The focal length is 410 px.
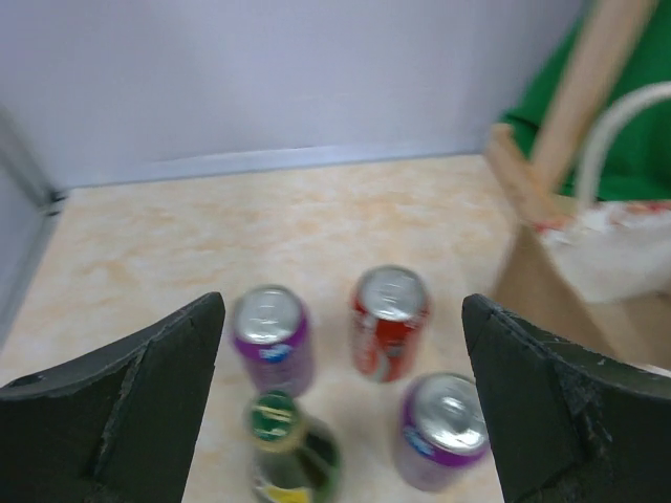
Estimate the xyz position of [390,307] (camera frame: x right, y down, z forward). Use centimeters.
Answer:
(3.8, 4.3, 31.8)

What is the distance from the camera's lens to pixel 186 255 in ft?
1.64

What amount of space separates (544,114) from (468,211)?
0.498ft

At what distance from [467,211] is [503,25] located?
23.8 centimetres

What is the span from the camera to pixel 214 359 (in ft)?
0.46

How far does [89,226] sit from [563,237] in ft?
1.80

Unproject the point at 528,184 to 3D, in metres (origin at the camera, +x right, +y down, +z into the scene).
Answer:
(0.229, -0.082, 0.495)

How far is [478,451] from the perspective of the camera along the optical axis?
255 mm

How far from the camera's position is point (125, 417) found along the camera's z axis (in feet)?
0.28

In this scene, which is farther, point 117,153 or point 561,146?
point 117,153

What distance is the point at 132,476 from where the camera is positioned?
87 mm

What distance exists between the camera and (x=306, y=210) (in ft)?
1.80

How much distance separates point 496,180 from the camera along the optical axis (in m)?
0.58

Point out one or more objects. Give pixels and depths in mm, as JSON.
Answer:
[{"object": "bag", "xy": [589, 288], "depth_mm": 411}, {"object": "green bottle", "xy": [285, 452], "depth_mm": 206}]

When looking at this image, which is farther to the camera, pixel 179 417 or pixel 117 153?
pixel 117 153

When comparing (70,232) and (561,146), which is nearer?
(561,146)

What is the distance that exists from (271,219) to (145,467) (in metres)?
0.46

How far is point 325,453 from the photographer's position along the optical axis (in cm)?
25.0
